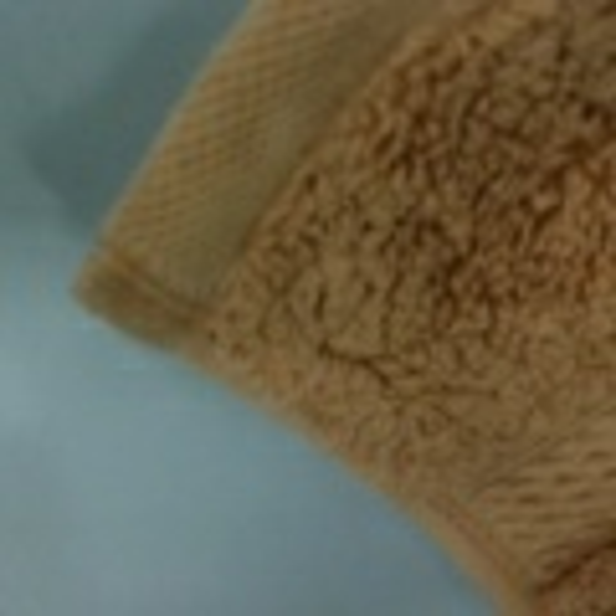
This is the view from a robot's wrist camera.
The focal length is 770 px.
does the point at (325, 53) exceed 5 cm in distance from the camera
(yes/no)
yes

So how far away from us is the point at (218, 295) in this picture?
~8.3 cm

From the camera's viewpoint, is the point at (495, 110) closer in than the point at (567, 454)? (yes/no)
yes

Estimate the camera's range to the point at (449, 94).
~7.4 cm

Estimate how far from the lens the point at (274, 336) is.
~8.6 cm

